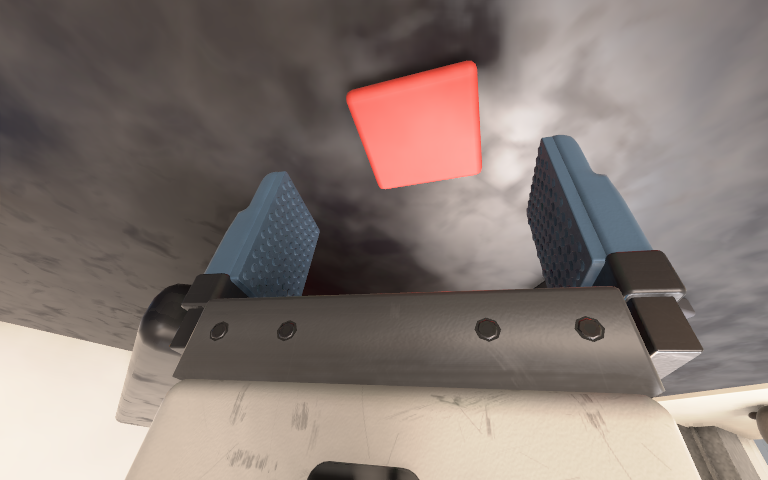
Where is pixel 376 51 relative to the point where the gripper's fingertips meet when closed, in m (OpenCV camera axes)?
(-0.014, -0.061, 0.004)

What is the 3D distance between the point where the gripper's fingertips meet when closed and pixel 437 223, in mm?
89

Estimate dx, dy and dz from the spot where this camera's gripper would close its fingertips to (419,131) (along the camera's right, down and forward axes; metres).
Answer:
(0.007, -0.034, 0.023)

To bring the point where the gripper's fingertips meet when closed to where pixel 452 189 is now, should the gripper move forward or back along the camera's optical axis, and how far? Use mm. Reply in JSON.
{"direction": "forward", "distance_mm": 60}

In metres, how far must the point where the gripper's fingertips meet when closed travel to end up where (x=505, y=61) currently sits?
0.070

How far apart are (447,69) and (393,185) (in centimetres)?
6.7

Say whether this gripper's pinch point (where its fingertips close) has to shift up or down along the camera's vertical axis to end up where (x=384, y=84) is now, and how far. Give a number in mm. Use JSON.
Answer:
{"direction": "up", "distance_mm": 50}

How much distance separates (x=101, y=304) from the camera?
378mm

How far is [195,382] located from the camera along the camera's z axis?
0.219ft

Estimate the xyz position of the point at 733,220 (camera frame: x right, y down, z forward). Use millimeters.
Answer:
(214, -12, 189)

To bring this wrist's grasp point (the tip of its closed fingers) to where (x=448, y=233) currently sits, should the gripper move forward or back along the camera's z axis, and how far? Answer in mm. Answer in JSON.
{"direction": "forward", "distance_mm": 92}

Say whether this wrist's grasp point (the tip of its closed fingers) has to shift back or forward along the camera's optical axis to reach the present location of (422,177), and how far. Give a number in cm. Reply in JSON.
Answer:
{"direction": "forward", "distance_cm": 4.5}

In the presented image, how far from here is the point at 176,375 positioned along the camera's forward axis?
0.068 m

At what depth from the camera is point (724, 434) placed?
96.9 cm

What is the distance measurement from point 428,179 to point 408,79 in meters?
0.055

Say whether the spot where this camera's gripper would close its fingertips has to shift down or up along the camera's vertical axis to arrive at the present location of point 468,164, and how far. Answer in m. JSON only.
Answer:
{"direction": "up", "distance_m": 0.020}

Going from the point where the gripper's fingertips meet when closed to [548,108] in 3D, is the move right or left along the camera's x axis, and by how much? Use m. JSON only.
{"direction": "right", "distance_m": 0.067}

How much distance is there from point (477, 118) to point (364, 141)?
0.056m

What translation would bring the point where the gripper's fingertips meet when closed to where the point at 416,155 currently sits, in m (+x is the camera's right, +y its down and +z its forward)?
(0.006, -0.025, 0.034)

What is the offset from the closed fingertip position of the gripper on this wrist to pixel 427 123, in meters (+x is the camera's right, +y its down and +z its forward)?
(0.010, -0.036, 0.019)
